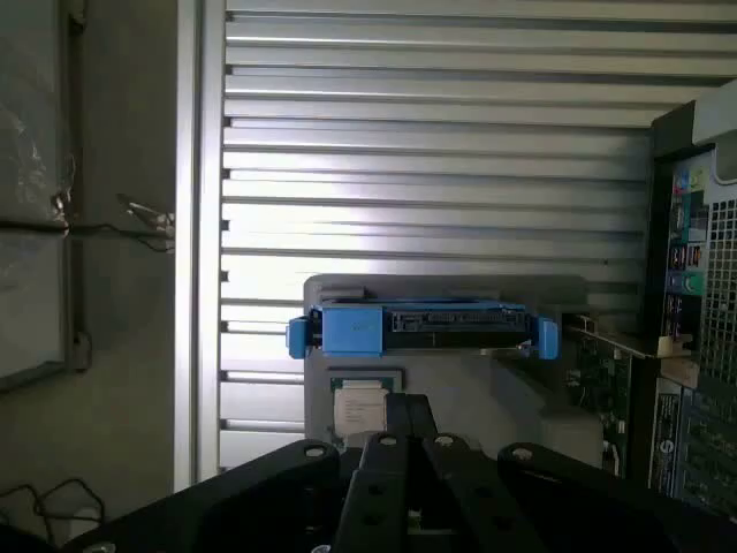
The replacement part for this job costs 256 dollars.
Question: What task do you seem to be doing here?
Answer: Handling computer parts

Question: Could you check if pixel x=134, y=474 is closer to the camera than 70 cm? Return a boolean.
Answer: false

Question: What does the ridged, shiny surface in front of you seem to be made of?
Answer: It seems to be made of silvery metal.

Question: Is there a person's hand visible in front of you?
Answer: No, none is visible.

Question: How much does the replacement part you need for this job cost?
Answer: 256 dollars

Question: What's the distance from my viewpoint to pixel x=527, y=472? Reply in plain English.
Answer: 10 cm from the camera.

